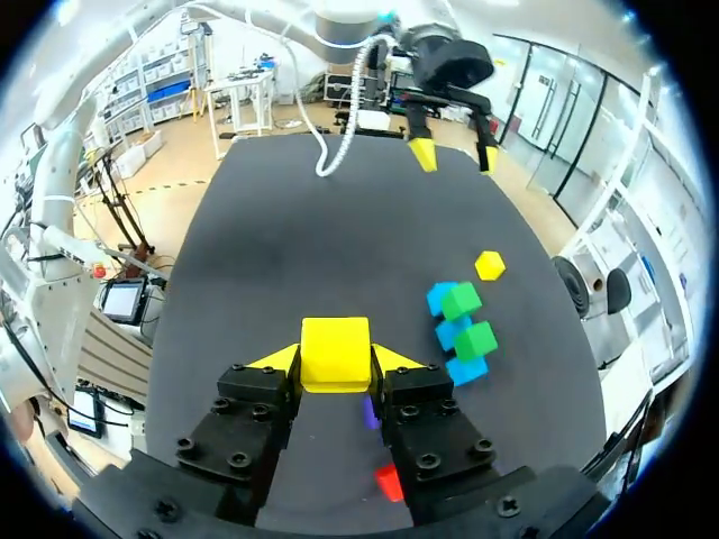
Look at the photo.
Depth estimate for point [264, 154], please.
about 46.6 cm

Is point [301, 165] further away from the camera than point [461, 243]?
yes

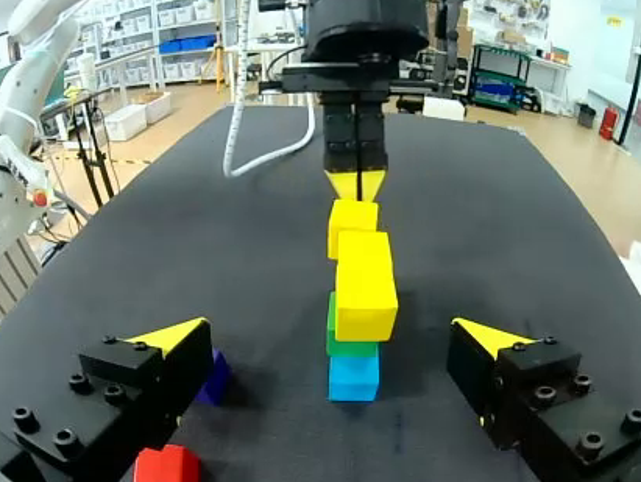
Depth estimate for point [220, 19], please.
about 344.3 cm

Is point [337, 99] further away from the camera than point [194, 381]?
yes

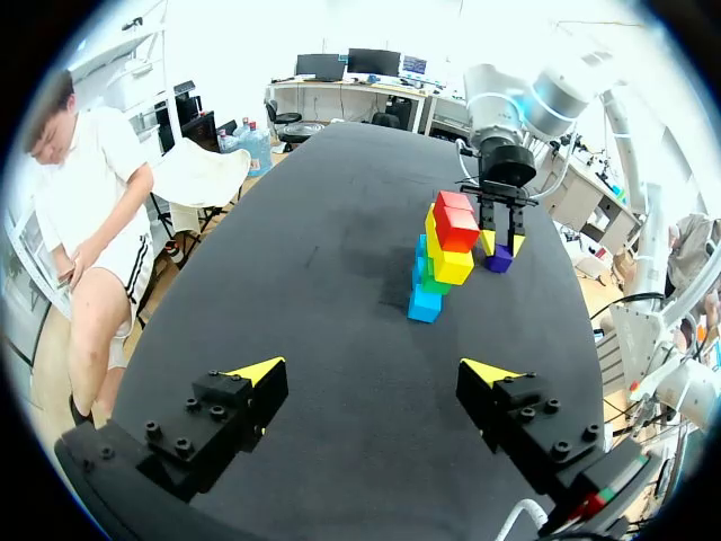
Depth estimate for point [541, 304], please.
about 30.6 cm

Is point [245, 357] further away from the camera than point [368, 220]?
no

